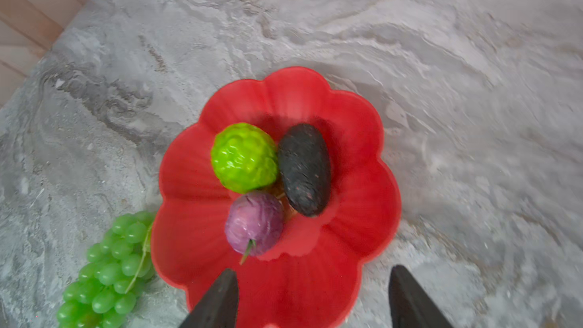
Input: After mirroring the image top-to-bottom, which would appear higher, the avocado or the purple ball?
Output: the purple ball
Input: When a scanner sweeps this picture from top to bottom, does it reach the purple ball later than the avocado?
Output: yes
